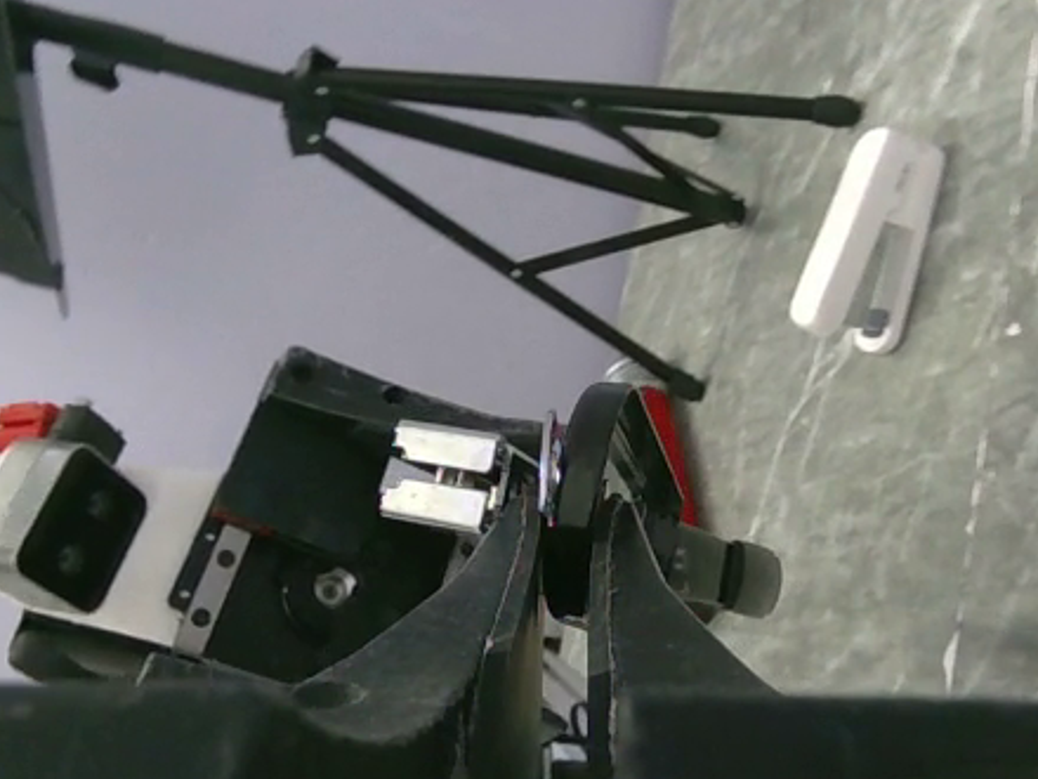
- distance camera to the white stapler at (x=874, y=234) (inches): 17.5
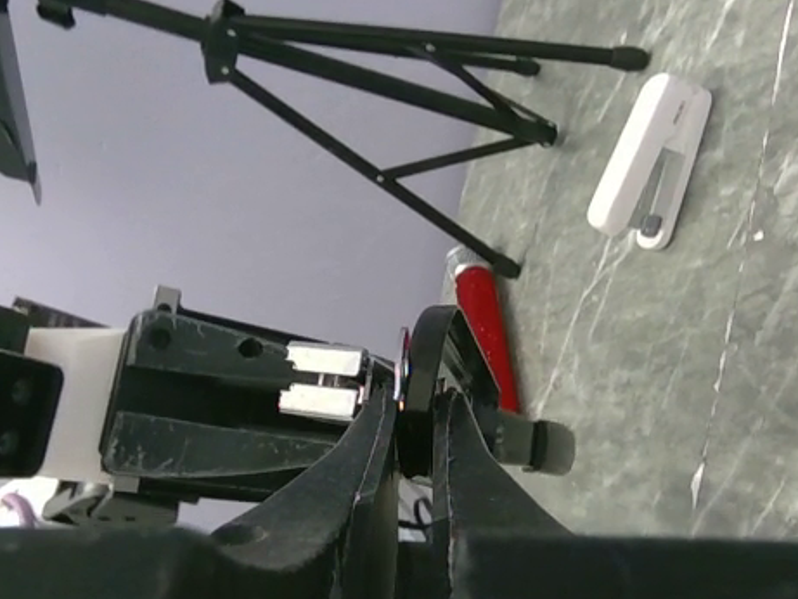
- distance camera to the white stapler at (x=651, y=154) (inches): 16.6
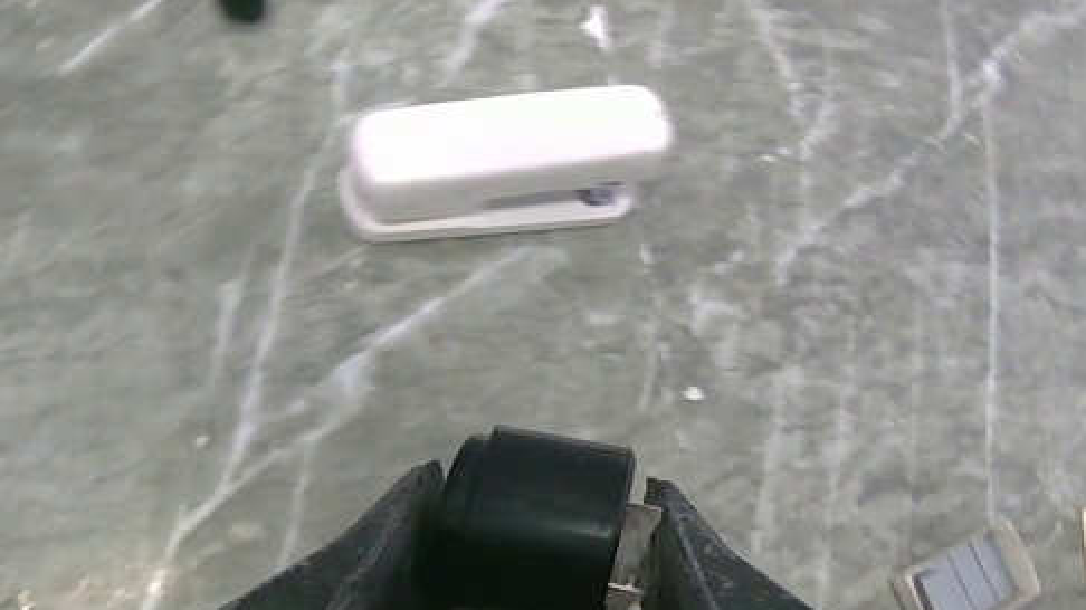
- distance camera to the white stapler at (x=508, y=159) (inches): 10.7
